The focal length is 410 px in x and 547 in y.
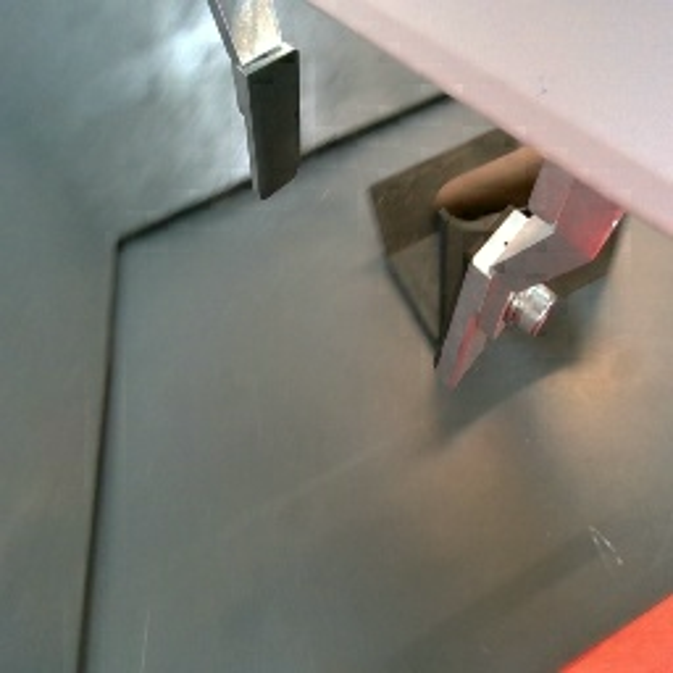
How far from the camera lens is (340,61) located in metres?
0.399

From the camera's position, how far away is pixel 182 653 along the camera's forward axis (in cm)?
18.4

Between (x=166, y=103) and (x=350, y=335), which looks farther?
(x=166, y=103)

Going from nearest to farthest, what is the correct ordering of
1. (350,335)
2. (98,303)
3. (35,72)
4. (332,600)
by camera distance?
(332,600)
(350,335)
(98,303)
(35,72)

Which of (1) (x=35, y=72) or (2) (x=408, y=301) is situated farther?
(1) (x=35, y=72)

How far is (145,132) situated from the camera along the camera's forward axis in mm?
379

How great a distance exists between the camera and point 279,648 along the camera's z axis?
17.8 cm

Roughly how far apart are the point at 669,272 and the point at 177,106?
15.62 inches

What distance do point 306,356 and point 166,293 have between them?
0.138m

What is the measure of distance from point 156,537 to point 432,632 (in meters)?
0.143

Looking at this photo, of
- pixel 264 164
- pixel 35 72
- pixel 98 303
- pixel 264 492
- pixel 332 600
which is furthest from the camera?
pixel 35 72

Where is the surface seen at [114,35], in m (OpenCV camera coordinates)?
(-0.198, -0.210, 0.376)

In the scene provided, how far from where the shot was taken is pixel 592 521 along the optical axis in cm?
18.2

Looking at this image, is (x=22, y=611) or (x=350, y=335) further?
(x=350, y=335)

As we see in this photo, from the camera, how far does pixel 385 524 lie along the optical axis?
199mm

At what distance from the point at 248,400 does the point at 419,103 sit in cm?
29.4

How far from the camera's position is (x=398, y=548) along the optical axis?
0.631ft

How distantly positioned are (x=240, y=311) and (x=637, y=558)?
24.9 centimetres

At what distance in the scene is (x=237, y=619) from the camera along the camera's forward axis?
188 mm

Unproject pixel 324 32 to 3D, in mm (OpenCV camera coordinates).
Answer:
(-4, -224, 398)

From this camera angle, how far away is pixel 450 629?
0.560 ft

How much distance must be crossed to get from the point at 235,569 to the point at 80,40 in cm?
38.1

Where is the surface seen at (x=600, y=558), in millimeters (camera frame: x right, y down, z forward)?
(116, 70, 174)
